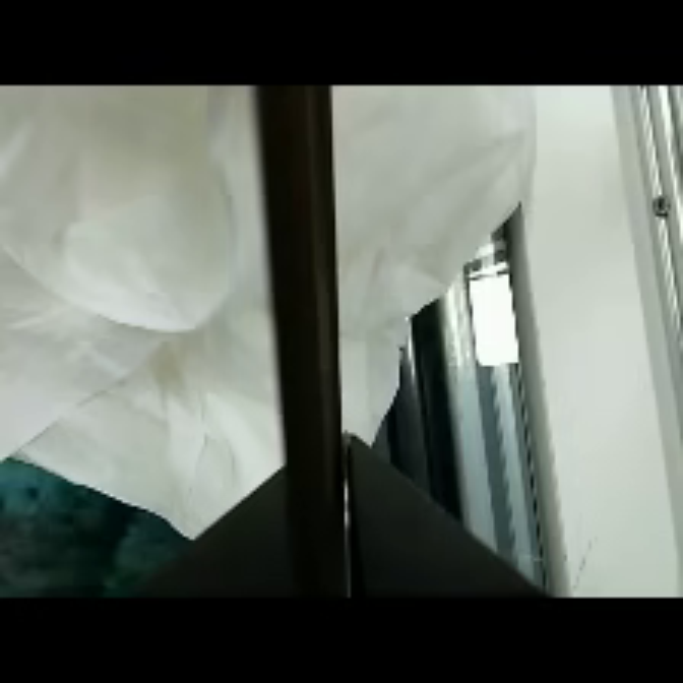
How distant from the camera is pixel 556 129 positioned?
0.347 meters

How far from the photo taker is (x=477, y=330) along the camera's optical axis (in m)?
0.330

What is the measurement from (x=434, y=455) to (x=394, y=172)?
12.3 centimetres

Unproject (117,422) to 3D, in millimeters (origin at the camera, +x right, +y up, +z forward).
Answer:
(-73, -25, 265)

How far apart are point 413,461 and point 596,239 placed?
0.455ft

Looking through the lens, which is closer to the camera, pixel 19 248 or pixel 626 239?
pixel 19 248

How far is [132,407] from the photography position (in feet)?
0.876

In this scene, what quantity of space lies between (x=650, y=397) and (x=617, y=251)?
0.234 ft

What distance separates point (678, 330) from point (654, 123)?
104 millimetres

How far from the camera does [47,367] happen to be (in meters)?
0.258

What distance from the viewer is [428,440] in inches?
12.66

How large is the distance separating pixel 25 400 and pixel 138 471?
4.7cm

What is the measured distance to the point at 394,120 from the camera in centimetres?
28.9

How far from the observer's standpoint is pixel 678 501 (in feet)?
1.132

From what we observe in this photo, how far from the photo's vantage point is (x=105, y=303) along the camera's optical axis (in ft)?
0.855

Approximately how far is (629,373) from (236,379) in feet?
0.632

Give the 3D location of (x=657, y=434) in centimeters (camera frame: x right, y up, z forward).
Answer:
(16.0, -3.8, 34.6)

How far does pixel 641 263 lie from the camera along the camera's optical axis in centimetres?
35.3

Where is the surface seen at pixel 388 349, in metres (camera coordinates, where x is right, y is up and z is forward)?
(0.028, 0.002, 0.289)
